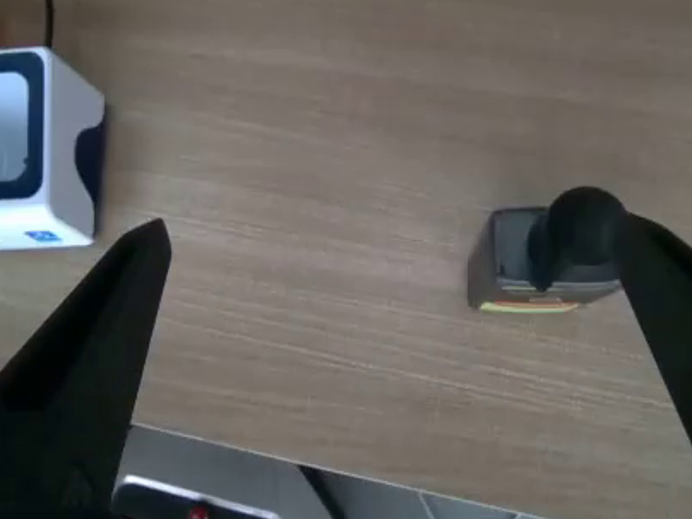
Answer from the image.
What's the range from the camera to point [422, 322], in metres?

Around 0.344 m

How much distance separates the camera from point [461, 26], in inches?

Around 15.4 in

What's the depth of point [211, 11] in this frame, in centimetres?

Around 41.1 cm

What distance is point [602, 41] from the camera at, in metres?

Around 0.380 m

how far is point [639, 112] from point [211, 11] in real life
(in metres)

Around 0.308 m

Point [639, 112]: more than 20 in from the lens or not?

Nope

